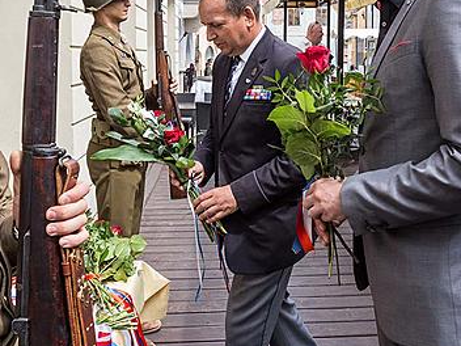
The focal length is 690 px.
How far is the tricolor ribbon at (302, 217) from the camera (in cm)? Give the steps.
Edges: (307, 184), (307, 254)
Physical size: about 23.0 cm
Apparent size = 254 - 184 = 70 px
Distance from the camera = focal length * physical size / apparent size = 690 * 23.0 / 70 = 226.7 cm
